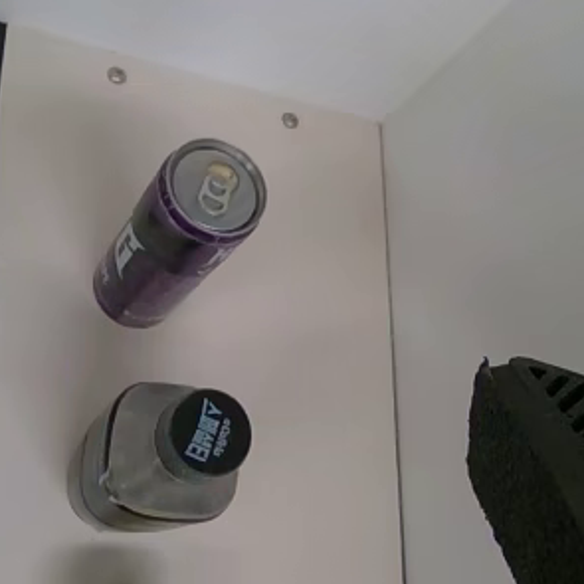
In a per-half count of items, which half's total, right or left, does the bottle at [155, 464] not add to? right
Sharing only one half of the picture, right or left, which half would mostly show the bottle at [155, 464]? left
